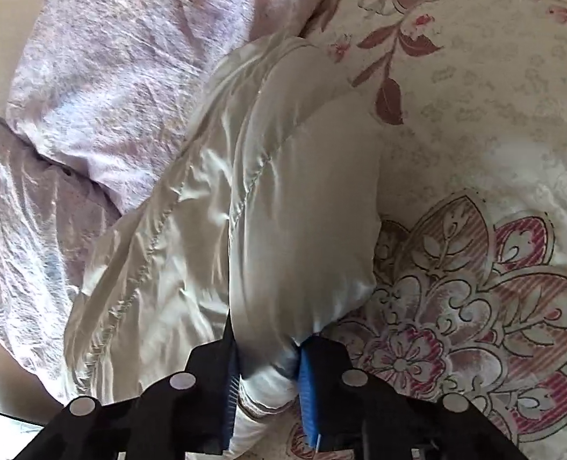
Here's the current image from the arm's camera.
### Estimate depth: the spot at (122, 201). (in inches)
15.9 in

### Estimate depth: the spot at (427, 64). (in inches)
5.7 in

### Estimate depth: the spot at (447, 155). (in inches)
4.9 in

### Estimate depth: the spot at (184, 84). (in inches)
12.4 in

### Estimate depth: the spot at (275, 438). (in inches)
5.9 in

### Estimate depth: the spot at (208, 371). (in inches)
3.3 in

